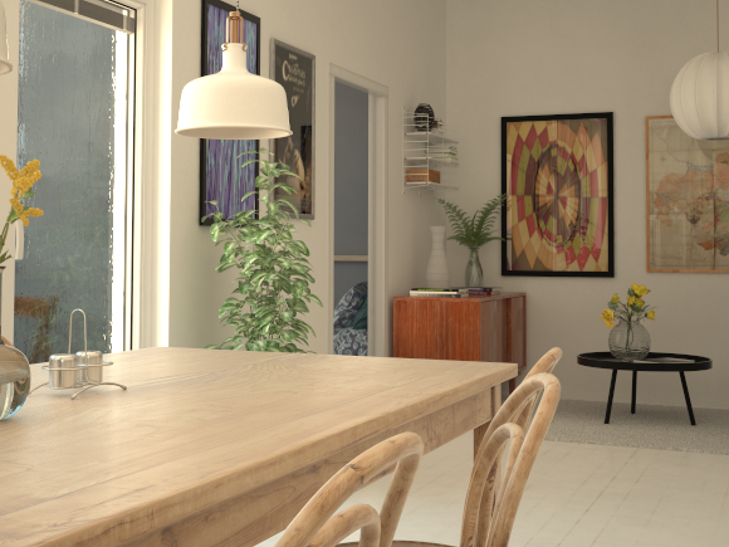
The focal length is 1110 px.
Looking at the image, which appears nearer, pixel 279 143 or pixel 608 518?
pixel 608 518

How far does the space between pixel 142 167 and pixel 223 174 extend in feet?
1.67

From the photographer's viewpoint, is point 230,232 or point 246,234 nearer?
point 246,234

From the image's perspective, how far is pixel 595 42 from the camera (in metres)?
7.77

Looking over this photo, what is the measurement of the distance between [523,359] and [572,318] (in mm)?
438

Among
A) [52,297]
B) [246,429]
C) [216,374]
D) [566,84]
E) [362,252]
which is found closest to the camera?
[246,429]

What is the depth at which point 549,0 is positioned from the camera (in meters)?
7.87

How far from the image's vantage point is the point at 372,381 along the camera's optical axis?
2048 mm

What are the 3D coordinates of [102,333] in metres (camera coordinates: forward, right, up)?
(4.26, -1.01, -0.23)

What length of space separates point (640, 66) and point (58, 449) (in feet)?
22.8

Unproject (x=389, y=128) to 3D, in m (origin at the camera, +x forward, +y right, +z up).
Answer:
(6.97, 0.15, 0.91)

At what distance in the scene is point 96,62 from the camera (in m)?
4.17

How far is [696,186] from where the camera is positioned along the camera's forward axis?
7543 millimetres

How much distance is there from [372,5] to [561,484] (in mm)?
3160

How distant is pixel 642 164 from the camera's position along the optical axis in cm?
768

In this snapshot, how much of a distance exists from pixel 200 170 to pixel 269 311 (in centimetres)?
68

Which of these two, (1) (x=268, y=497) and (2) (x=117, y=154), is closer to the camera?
(1) (x=268, y=497)

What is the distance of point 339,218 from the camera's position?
333 inches

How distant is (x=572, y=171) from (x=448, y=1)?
1.56m

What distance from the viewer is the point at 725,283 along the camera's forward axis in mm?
7508

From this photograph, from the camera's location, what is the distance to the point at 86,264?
13.6ft

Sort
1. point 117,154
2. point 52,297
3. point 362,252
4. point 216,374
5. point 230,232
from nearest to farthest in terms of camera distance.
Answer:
1. point 216,374
2. point 52,297
3. point 117,154
4. point 230,232
5. point 362,252

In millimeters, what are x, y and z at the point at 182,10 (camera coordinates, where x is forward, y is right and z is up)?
(4548, -755, 1093)
